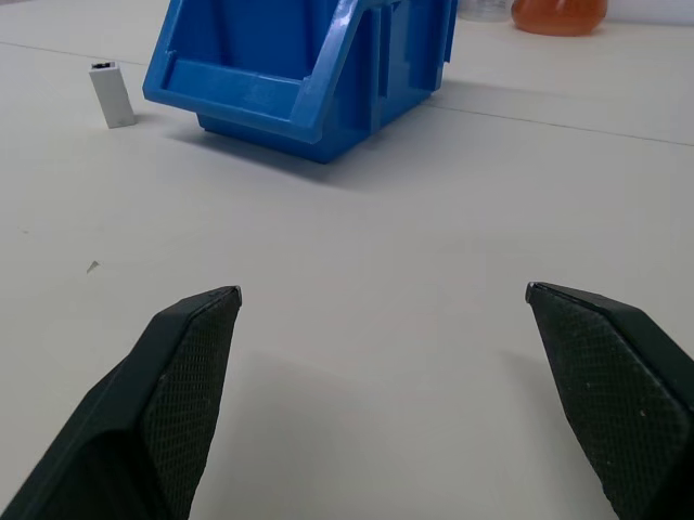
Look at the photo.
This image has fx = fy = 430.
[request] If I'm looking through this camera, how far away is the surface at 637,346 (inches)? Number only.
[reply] 2.7
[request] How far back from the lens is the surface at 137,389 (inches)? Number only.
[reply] 2.4
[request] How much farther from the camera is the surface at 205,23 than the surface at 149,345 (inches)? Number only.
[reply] 6.9
